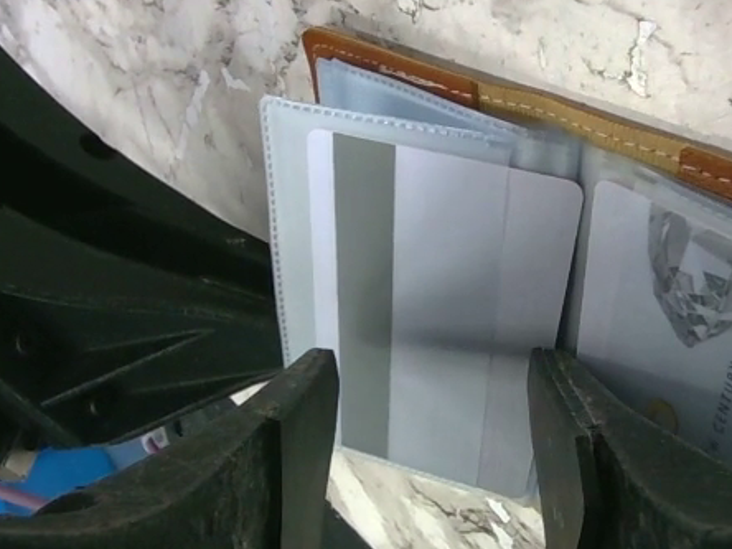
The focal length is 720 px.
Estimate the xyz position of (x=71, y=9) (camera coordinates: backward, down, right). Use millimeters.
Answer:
(-345, -121, -132)

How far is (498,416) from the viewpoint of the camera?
0.159 m

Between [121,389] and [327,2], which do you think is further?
[121,389]

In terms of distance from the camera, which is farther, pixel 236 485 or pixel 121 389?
pixel 121 389

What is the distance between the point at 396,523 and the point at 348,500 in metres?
0.036

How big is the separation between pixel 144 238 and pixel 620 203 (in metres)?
0.134

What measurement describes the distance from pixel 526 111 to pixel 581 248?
0.090 ft

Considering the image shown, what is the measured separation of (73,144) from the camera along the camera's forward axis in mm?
196

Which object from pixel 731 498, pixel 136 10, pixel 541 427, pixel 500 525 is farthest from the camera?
pixel 136 10

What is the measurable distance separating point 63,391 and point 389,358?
0.299 ft

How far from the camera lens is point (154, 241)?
0.665 feet

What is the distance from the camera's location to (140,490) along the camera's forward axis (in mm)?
80

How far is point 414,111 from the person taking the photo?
0.480 feet

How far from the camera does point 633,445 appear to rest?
0.284ft

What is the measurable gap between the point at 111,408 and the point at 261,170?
0.086 m

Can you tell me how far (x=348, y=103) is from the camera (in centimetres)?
16.2

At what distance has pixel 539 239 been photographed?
0.132m

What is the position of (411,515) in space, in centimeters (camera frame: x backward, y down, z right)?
(-24.6, 8.3, 1.6)

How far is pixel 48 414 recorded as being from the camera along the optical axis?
0.200 m

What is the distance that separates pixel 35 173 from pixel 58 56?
0.760 feet

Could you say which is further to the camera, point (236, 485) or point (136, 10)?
point (136, 10)

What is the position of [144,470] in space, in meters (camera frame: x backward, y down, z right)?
(-0.089, 0.023, -0.026)

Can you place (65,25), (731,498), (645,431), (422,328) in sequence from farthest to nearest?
(65,25) > (422,328) > (645,431) > (731,498)
